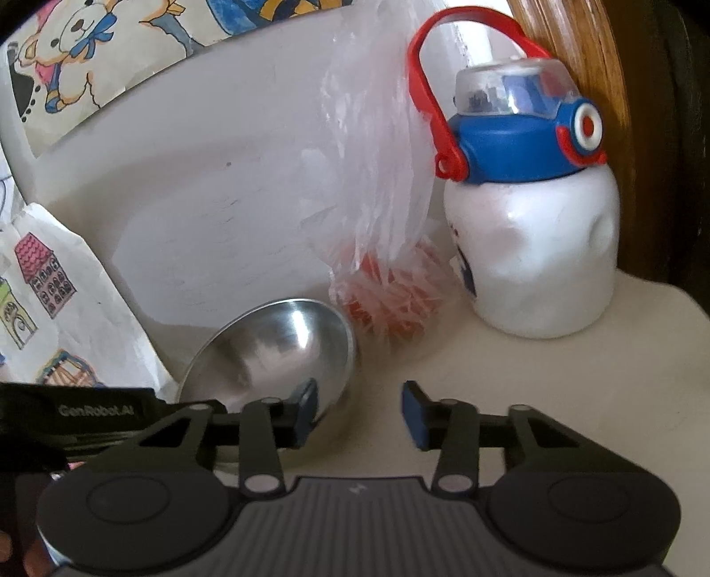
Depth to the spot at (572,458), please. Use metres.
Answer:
0.056 m
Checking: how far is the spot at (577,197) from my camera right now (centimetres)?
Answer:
12.6 cm
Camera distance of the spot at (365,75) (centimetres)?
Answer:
13.0 cm
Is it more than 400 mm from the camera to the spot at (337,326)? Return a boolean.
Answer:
False
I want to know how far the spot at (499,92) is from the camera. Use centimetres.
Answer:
12.6 cm
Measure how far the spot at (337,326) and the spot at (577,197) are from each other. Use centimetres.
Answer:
15.1 cm
